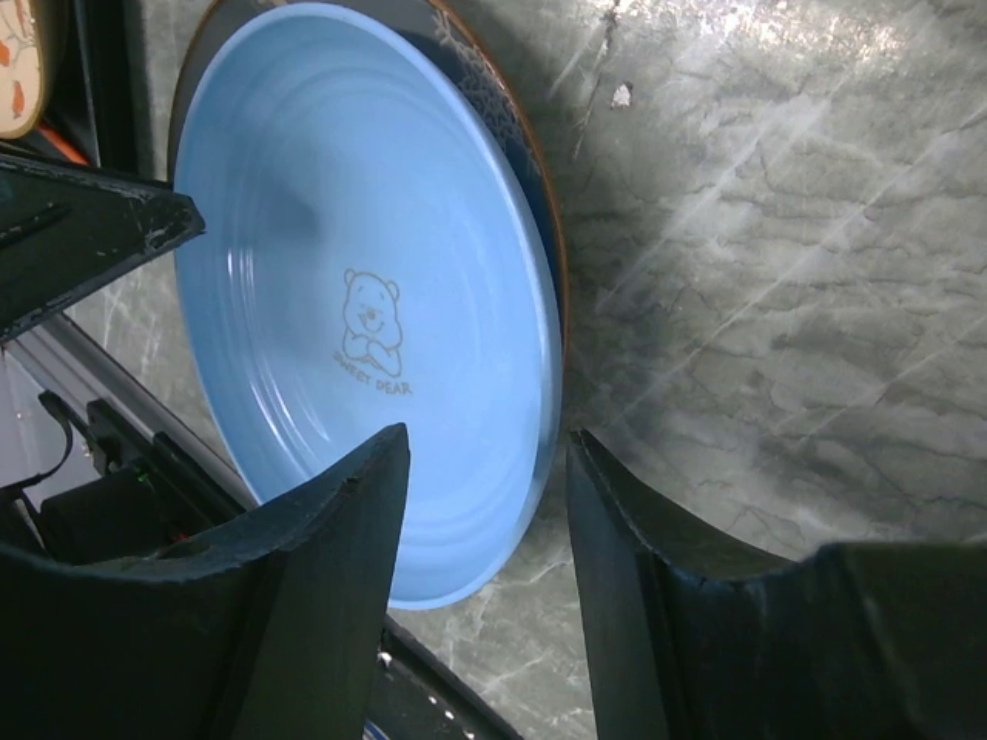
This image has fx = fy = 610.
Is the plate at pixel [364, 284] to the gripper's left or to its right? -> To bring the tool in line with the plate at pixel [364, 284], nudge it left.
What forward distance along the tool axis separates the fingertips from the plate at pixel [364, 284]? Roughly is fine. -> Moving straight along its axis, the tool tip reaches the level of the plate at pixel [364, 284] after 0.08 m.
